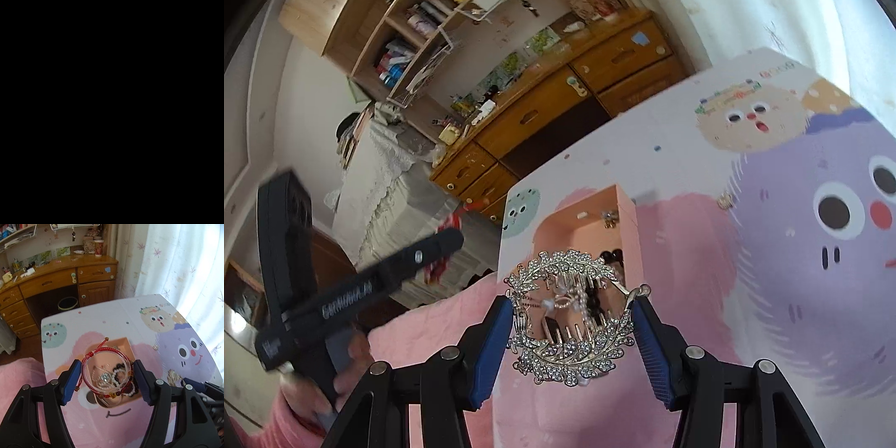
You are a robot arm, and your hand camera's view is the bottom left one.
<question>What's the distance from my viewpoint to the pink jewelry box at (x=124, y=342)?</question>
<answer>Close to 323 millimeters.</answer>
<question>Estimate depth: the bin at (x=68, y=303).</question>
<answer>Looks like 1101 millimeters.</answer>
<question>Tell which is farther away: the cartoon-print cloth at (x=179, y=331) or the wooden desk at (x=55, y=281).</question>
<answer>The wooden desk is deeper.</answer>
<question>Distance of the spot at (x=46, y=270) from the lens?</question>
<answer>Around 561 millimeters.</answer>
<question>What's the distance from my viewpoint to the spot at (x=122, y=408)?</question>
<answer>About 235 millimeters.</answer>
<question>In this photo, does the spot at (x=122, y=293) lie less than 1900 millimeters from the point the shot was taken from? Reply YES or NO.</question>
<answer>YES</answer>
<question>Range to the spot at (x=104, y=320)?</question>
<answer>Around 404 millimeters.</answer>
<question>i need the depth for the spot at (x=38, y=312)</question>
<answer>The depth is 889 millimeters.</answer>
